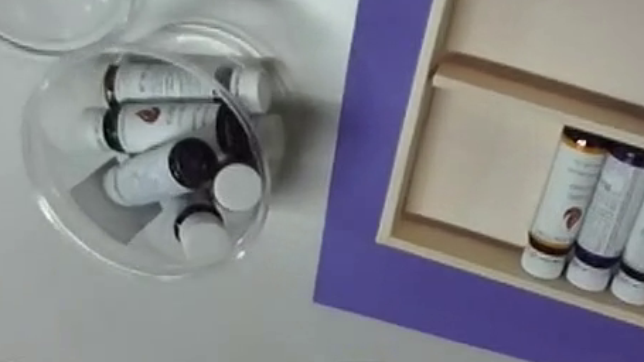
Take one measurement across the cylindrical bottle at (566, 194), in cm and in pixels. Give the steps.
True span ~ 7.7 cm
Opposite edges: (539, 278), (587, 134)
Span in pixels = sqrt((587 - 539)**2 + (278 - 134)**2) = 152 px
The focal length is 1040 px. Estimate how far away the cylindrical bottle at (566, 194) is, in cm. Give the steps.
Depth = focal length * true span / span in pixels = 1040 * 7.7 / 152 = 52.7 cm
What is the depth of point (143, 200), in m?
0.501
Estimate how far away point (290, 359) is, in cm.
60.7
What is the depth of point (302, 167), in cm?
54.5
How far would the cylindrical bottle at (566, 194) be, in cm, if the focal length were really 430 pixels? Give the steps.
Depth = focal length * true span / span in pixels = 430 * 7.7 / 152 = 21.8 cm
